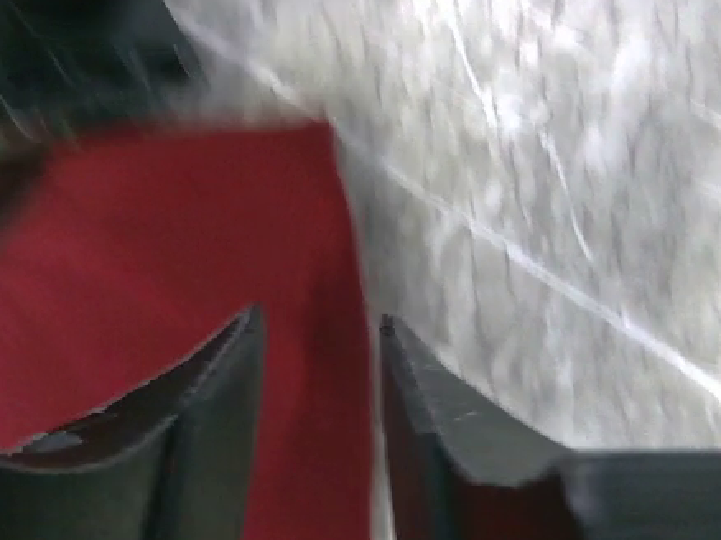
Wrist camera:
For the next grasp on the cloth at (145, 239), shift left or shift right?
Left.
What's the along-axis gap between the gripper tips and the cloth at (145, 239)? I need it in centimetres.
5.8 cm.
